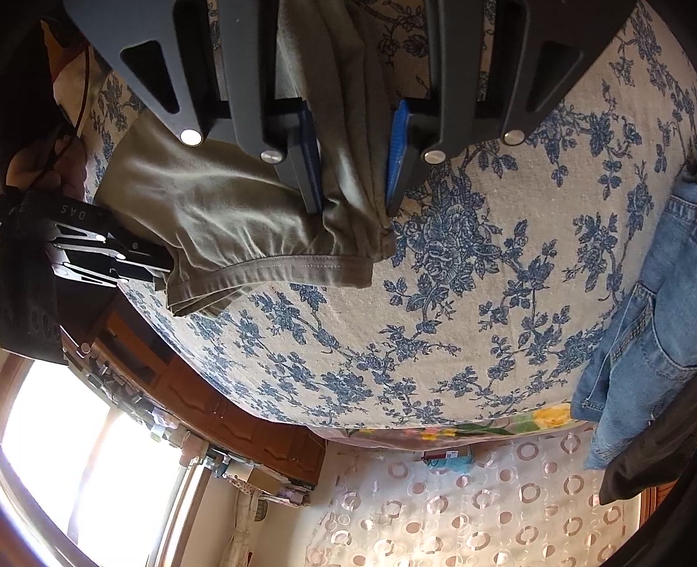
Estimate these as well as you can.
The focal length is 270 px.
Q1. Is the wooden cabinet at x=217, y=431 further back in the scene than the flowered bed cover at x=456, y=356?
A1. Yes

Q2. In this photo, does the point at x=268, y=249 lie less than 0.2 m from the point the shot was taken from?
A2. Yes

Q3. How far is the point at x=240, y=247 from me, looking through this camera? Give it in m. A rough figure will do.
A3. 0.15 m

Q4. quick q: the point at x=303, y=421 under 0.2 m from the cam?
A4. No

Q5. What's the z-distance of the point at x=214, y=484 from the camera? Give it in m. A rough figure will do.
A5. 1.27 m

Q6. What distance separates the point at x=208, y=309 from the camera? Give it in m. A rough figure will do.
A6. 0.20 m

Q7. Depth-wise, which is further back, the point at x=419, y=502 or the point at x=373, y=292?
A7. The point at x=419, y=502

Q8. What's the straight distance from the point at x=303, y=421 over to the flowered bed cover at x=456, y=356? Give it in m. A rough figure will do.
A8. 0.27 m

